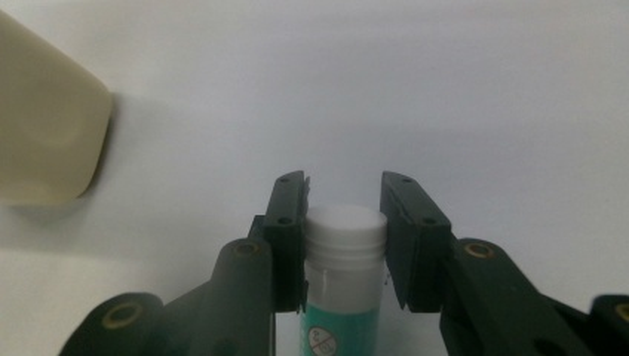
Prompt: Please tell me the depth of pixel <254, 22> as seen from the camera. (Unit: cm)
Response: 19.8 centimetres

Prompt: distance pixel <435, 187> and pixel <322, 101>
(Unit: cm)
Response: 7.3 centimetres

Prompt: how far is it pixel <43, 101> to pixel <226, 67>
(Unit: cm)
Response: 9.1 centimetres

